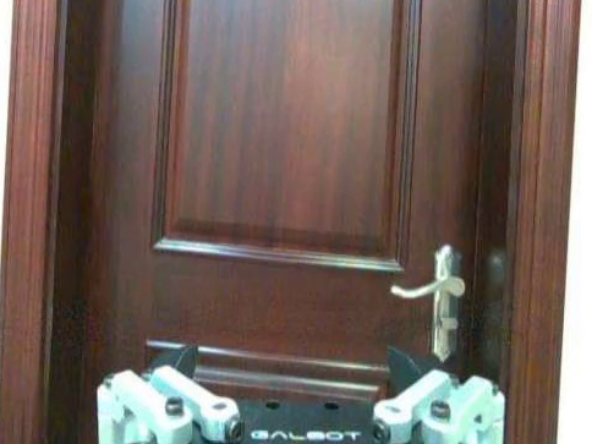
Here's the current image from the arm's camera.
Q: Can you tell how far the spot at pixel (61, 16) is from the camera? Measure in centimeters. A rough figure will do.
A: 58 cm
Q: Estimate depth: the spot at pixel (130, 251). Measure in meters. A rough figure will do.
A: 0.67 m
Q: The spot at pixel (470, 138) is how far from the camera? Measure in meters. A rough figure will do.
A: 0.69 m
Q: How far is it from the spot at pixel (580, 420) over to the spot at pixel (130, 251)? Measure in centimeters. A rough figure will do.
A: 72 cm
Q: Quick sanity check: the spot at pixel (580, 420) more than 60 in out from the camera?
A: no
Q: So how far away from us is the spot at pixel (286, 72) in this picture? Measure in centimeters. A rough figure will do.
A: 68 cm
